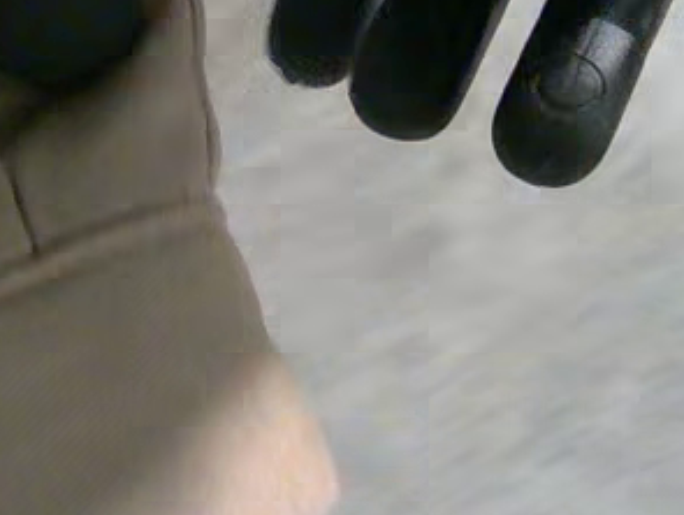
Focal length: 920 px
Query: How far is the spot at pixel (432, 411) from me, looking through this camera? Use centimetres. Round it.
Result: 54 centimetres
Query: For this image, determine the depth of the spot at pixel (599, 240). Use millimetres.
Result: 546 millimetres
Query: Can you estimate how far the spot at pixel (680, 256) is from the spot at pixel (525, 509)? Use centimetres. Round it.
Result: 17 centimetres
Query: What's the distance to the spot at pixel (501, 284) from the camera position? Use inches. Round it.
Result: 21 inches
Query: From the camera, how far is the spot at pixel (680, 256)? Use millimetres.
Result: 543 millimetres
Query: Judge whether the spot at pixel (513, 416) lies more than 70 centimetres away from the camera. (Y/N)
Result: N
